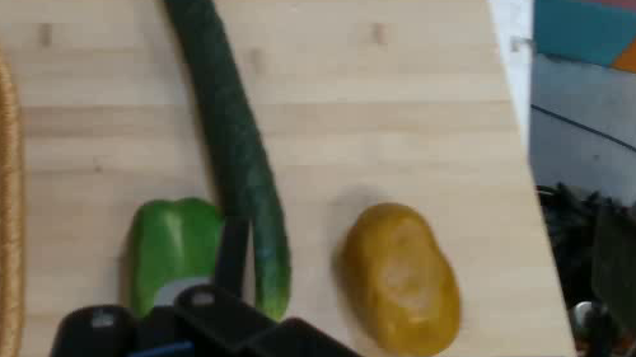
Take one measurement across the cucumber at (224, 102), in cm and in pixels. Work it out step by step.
Actual span ≈ 3.4 cm
Opposite edges: (198, 110), (246, 96)
Span in the image = sqrt((246 - 198)^2 + (110 - 96)^2) = 50 px
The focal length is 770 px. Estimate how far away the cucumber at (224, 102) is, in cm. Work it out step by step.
Distance = focal length * actual span / span in the image = 770 * 3.4 / 50 = 52.4 cm
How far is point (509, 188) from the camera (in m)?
0.539
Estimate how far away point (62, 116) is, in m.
0.538
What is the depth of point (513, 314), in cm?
49.9
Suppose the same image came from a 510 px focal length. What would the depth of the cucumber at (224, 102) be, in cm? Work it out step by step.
Distance = focal length * actual span / span in the image = 510 * 3.4 / 50 = 34.7 cm
